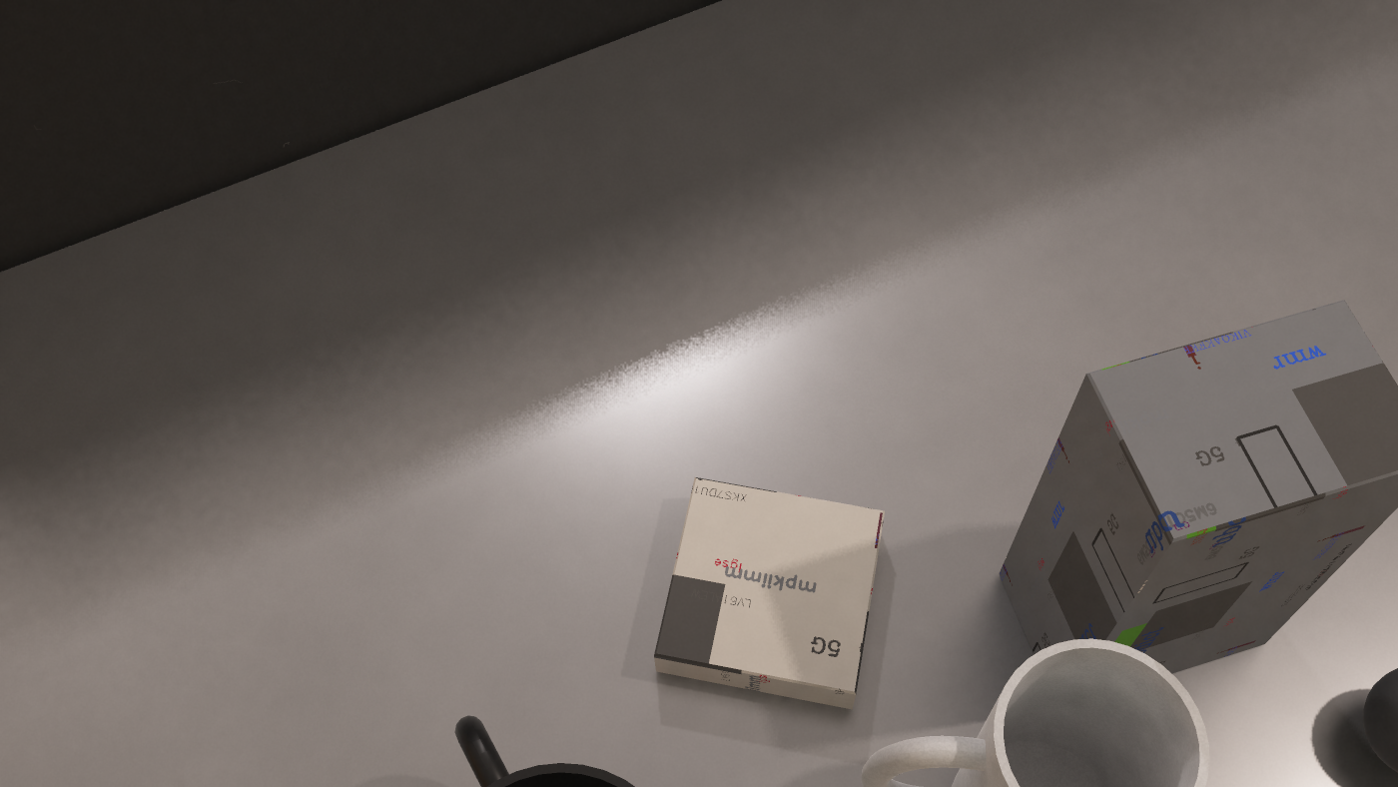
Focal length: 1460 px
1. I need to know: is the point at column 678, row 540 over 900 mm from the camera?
No
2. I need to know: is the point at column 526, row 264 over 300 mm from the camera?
Yes
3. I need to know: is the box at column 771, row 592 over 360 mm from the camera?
Yes
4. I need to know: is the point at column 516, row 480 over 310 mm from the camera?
Yes
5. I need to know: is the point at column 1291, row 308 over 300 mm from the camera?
Yes
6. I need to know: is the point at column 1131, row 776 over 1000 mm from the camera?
No
